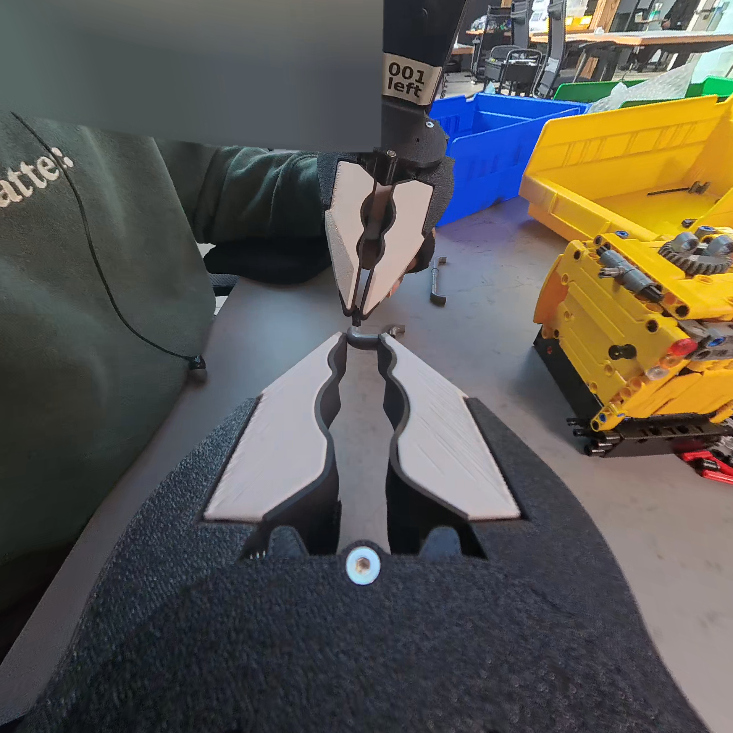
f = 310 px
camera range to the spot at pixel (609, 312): 16.1 cm
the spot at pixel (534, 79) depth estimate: 190.1 cm
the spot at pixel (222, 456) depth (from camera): 7.5 cm
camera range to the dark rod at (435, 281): 32.1 cm
